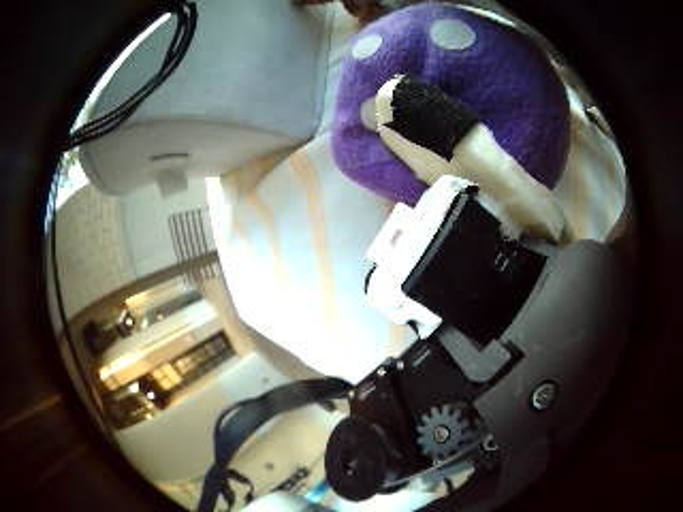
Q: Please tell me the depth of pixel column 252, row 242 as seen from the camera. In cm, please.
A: 19cm
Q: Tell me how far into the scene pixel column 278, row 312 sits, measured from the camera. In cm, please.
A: 21cm
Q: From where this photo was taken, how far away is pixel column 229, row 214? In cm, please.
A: 22cm
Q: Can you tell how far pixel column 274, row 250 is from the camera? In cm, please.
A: 17cm
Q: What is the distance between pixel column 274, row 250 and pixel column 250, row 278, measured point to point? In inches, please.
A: 4in
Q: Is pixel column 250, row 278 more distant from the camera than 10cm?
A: yep
